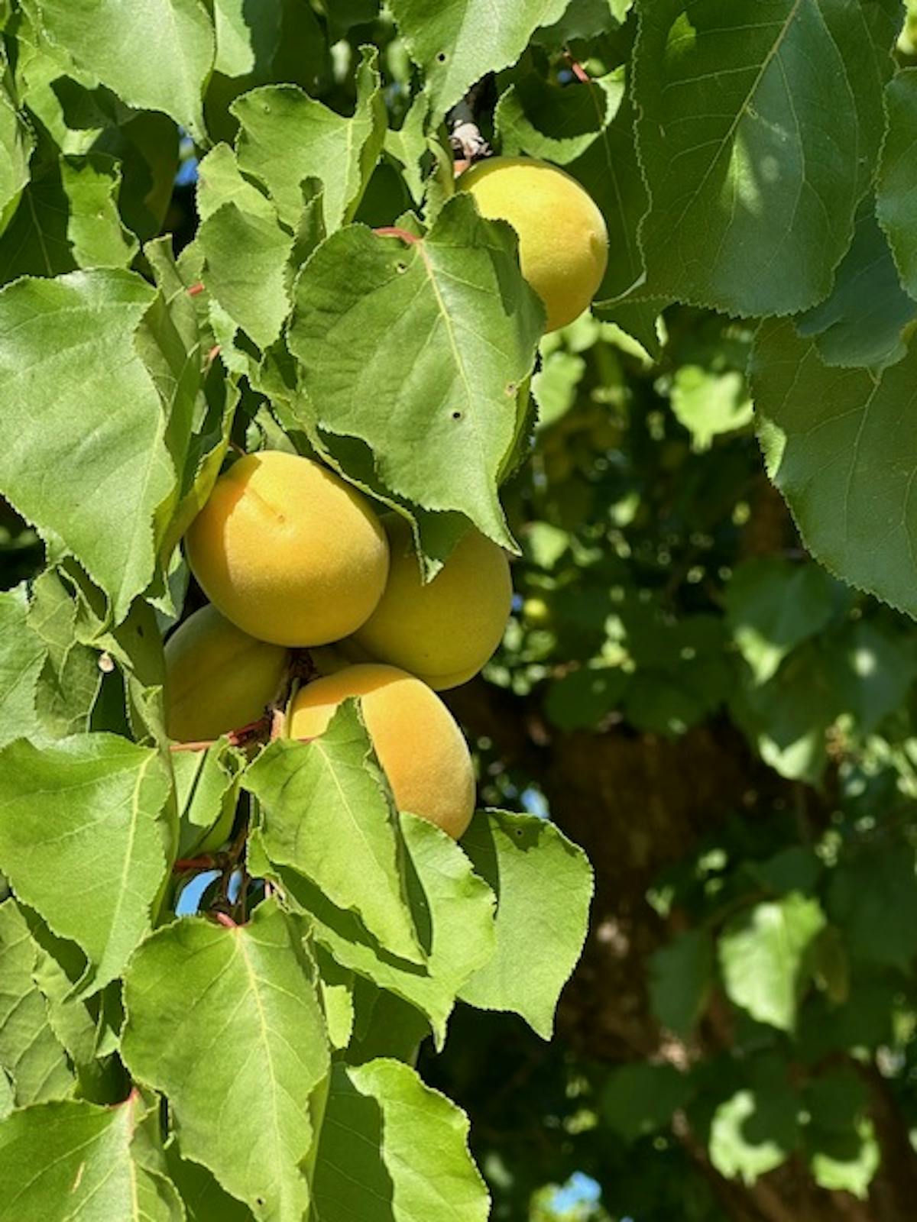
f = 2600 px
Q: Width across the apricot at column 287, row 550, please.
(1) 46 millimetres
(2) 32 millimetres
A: 1
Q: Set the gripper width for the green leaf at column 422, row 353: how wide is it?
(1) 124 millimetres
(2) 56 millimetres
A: 2
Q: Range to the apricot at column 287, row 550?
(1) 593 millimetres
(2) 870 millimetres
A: 1
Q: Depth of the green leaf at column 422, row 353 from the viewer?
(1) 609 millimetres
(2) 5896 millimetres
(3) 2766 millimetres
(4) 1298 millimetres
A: 1
